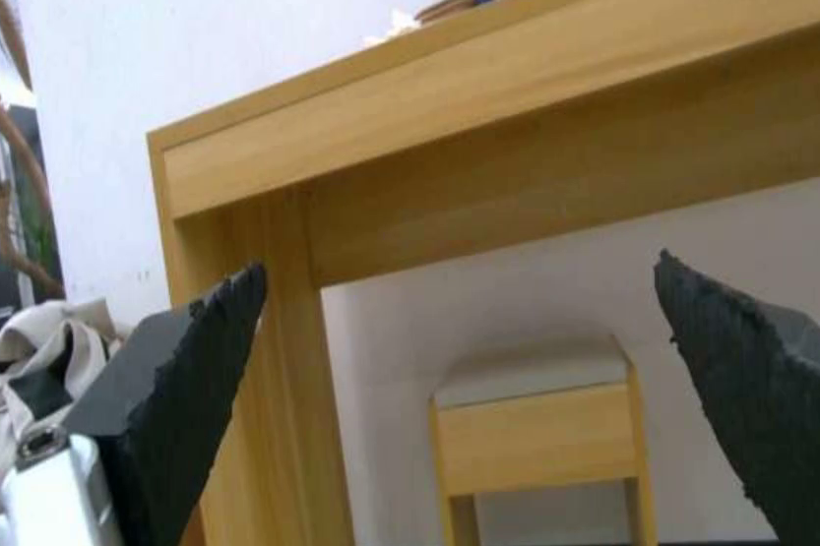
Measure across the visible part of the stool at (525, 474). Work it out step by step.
Actual size ~ 32.6 cm
Endpoints: (438, 484), (646, 461)
Apparent size = sqrt((646 - 438)**2 + (484 - 461)**2) = 209 px
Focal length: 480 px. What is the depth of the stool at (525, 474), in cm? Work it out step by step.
Distance from the camera = focal length * actual size / apparent size = 480 * 32.6 / 209 = 74.9 cm
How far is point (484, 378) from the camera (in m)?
0.804
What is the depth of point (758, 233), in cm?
87.2
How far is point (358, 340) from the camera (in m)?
1.135
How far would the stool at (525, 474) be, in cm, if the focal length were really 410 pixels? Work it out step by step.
Distance from the camera = focal length * actual size / apparent size = 410 * 32.6 / 209 = 64.0 cm
